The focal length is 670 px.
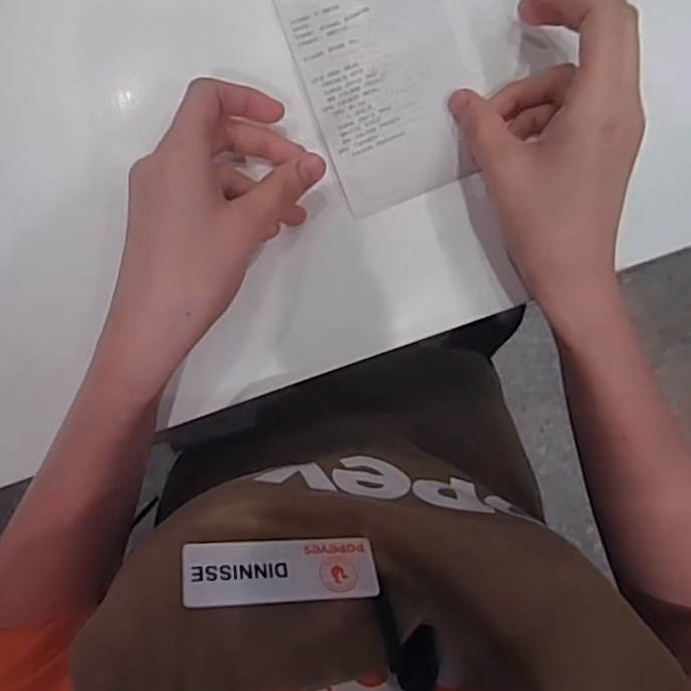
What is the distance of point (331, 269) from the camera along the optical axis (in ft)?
1.20

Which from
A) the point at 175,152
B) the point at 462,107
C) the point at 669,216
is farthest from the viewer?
the point at 669,216

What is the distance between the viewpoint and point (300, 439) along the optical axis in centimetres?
60.5

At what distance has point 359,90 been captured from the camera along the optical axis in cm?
34.8

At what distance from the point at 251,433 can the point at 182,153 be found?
340 mm

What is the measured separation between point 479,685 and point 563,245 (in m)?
0.19

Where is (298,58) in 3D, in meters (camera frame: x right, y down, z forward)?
(-0.024, -0.145, 0.343)

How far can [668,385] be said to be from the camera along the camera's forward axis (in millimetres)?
1548

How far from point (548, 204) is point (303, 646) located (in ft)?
0.70

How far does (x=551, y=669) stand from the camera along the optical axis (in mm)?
223

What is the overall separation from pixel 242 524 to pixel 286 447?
0.34 metres

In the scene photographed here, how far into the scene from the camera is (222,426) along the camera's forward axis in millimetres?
570

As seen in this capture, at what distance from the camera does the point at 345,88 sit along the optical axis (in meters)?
0.35

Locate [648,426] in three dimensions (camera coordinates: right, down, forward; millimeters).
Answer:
(153, 41, 344)

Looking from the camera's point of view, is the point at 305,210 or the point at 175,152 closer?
the point at 175,152

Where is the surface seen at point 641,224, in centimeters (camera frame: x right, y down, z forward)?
(45.7, -18.6, 106.7)

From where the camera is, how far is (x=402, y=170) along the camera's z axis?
13.93 inches

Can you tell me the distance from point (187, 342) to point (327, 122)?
143 millimetres

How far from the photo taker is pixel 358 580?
0.839 feet

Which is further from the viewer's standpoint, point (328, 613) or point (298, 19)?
point (298, 19)

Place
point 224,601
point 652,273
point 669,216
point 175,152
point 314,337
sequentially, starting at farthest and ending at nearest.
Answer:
point 652,273 → point 669,216 → point 314,337 → point 175,152 → point 224,601

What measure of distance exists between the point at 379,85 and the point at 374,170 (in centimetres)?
4.2

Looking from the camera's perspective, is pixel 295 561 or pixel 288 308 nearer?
pixel 295 561
